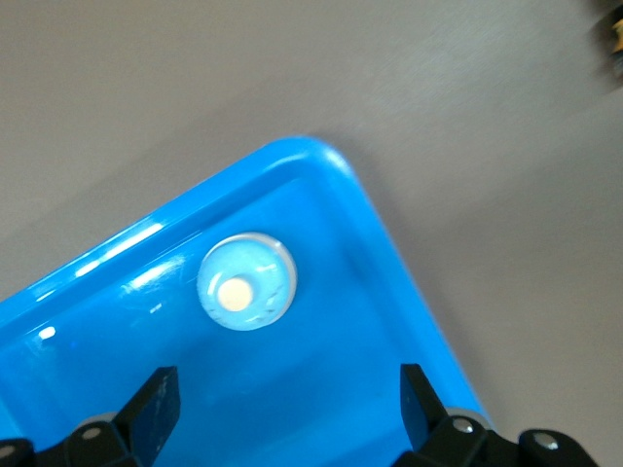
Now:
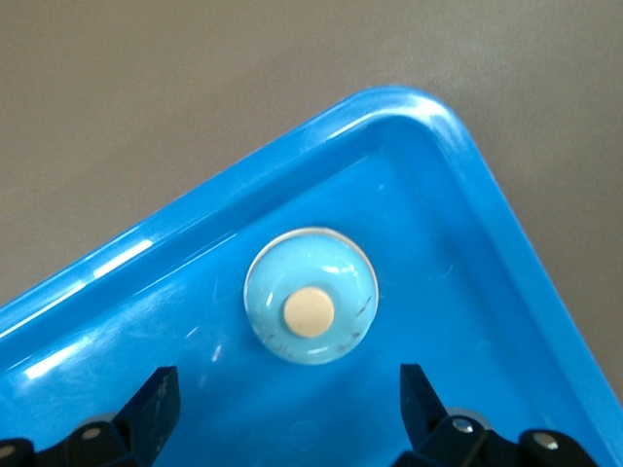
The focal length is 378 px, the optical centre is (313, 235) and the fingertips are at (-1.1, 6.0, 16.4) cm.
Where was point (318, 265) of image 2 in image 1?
[244, 263]
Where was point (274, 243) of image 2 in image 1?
[222, 243]
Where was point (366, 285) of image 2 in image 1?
[280, 277]
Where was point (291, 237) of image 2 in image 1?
[232, 241]
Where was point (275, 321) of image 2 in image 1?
[213, 300]
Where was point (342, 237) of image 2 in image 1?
[269, 242]
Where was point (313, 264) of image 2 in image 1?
[241, 262]
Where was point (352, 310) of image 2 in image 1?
[266, 294]
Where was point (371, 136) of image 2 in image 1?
[288, 171]
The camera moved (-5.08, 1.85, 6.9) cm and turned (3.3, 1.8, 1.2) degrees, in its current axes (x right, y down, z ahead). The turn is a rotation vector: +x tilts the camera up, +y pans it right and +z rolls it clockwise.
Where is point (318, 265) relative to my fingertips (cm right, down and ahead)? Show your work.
Same point in image 1: (244, 263)
Lens distortion: small
Without the rotation = (244, 263) rotated by (-3.3, -1.8, -1.2) degrees = (232, 287)
Disparity in x = 232 - 318 = -86 px
Pixels from centre = 232 - 313 = -81 px
Depth = (focal length · move right - pixels from centre · move ahead) / disparity = (378 · (-5.08) - (-81) · 6.9) / (-86) = (-1920.24 - (-558.9)) / (-86) = -1361.34 / (-86) = 15.8 cm
Right of the camera = (x - centre x) · depth / focal length = (318 - 313) · 15.8 / 378 = 0.2 cm
Down from the camera = (y - centre y) · depth / focal length = (265 - 235) · 15.8 / 378 = 1.3 cm
Offset = (right, down, depth) - fingertips = (0.2, 1.3, 15.8) - (-1.1, 6.0, 16.4) = (1.3, -4.7, -0.6) cm
Between the fingers? no
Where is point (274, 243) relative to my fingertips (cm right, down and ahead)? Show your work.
Same point in image 1: (222, 243)
Lens distortion: small
Without the rotation = (222, 243) rotated by (-3.3, -1.8, -1.2) degrees = (209, 267)
Disparity in x = 209 - 274 = -65 px
Pixels from centre = 209 - 313 = -104 px
Depth = (focal length · move right - pixels from centre · move ahead) / disparity = (378 · (-5.08) - (-104) · 6.9) / (-65) = (-1920.24 - (-717.6)) / (-65) = -1202.64 / (-65) = 18.5 cm
Right of the camera = (x - centre x) · depth / focal length = (274 - 313) · 18.5 / 378 = -1.9 cm
Down from the camera = (y - centre y) · depth / focal length = (243 - 235) · 18.5 / 378 = 0.4 cm
Offset = (right, down, depth) - fingertips = (-1.9, 0.4, 18.5) - (-1.1, 6.0, 16.4) = (-0.8, -5.6, 2.1) cm
Between the fingers? no
